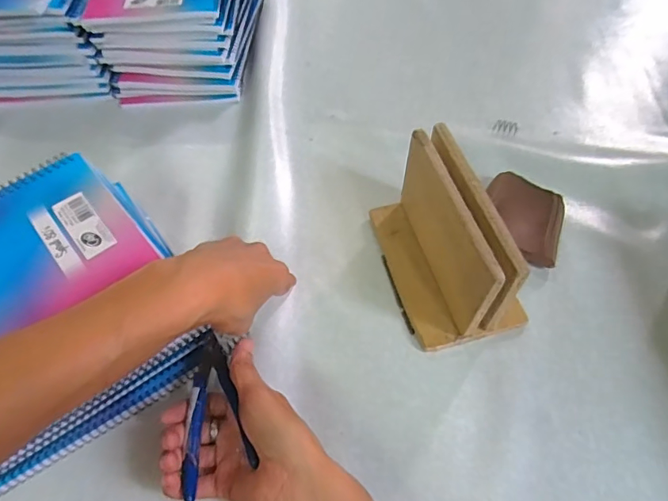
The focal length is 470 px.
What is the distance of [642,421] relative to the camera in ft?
1.218

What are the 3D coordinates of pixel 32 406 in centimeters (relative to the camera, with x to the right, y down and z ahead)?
(-13.7, 7.1, 21.4)

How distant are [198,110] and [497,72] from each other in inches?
15.49

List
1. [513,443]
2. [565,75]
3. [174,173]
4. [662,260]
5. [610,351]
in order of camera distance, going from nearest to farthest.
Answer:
1. [513,443]
2. [610,351]
3. [662,260]
4. [174,173]
5. [565,75]

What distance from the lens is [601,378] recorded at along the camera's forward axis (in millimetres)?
392

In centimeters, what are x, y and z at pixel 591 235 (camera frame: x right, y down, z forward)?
(26.4, -1.6, 47.3)

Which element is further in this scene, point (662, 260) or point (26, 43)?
point (26, 43)

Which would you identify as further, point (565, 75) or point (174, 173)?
point (565, 75)

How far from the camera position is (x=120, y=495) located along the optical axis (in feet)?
1.162

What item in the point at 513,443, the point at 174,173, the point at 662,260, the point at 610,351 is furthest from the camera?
the point at 174,173

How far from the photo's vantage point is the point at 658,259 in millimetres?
458

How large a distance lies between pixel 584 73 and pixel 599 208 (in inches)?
9.42

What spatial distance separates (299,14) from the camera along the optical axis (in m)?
0.683

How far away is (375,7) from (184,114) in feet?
1.104

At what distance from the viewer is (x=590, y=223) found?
0.479m

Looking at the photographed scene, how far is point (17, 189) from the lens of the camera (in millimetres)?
366

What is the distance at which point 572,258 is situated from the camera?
46.0 centimetres

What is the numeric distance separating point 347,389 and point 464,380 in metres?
0.100

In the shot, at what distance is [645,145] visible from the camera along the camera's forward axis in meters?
0.522

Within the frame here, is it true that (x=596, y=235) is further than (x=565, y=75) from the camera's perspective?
No

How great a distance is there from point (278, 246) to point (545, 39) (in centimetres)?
49.5

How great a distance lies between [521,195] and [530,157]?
7.4 centimetres

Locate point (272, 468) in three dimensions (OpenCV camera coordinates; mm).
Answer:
(-40, 141, 301)
